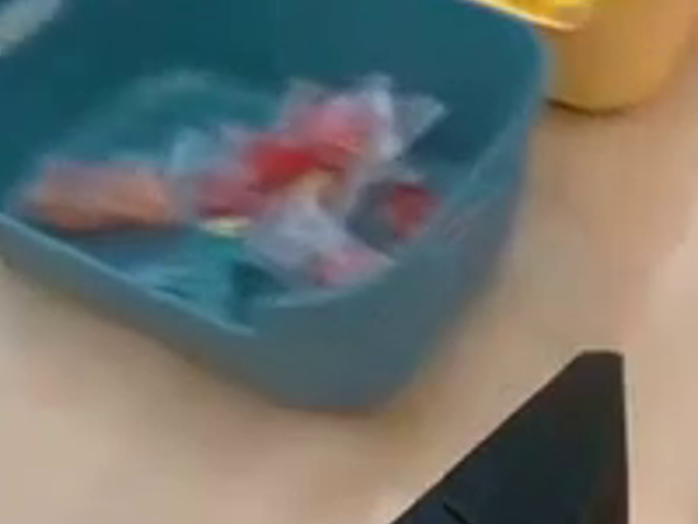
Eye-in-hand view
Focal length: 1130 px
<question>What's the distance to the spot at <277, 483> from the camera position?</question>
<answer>14.7 inches</answer>
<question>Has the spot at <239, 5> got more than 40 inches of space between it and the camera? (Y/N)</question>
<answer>N</answer>
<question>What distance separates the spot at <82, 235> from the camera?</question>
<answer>17.7 inches</answer>
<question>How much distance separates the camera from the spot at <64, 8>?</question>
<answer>18.1 inches</answer>
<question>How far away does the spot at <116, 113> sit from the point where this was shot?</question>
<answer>19.2 inches</answer>
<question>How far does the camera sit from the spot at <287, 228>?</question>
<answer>16.4 inches</answer>
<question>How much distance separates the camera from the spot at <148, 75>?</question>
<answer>19.4 inches</answer>
